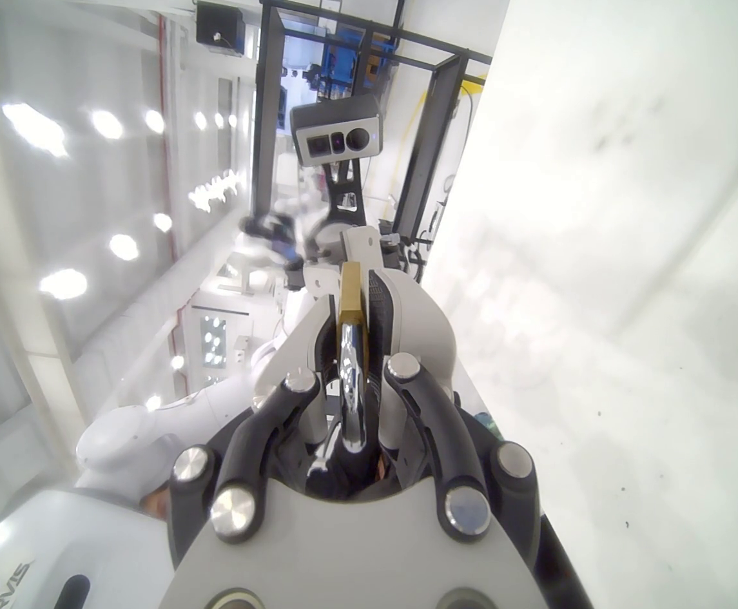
> how far away is the silver shackle at x=352, y=289 from the camera in this shot
A. 19.3 cm
B. 11.5 cm
C. 32.3 cm
D. 54.1 cm
B
> The spot at x=28, y=241 and the spot at x=291, y=423: which one is nearer to the camera?
A. the spot at x=28, y=241
B. the spot at x=291, y=423
B
> What's the z-distance of the spot at x=280, y=476 from the camera?
A. 7.2 cm
B. 4.4 cm
A
> Is the spot at x=191, y=144 less than 170 cm out from the lens?
A. Yes
B. No
B
